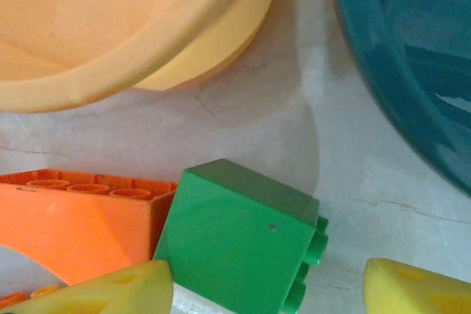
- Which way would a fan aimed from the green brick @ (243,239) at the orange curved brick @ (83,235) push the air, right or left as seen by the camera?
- Left
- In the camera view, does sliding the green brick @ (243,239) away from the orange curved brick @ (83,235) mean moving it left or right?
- Right
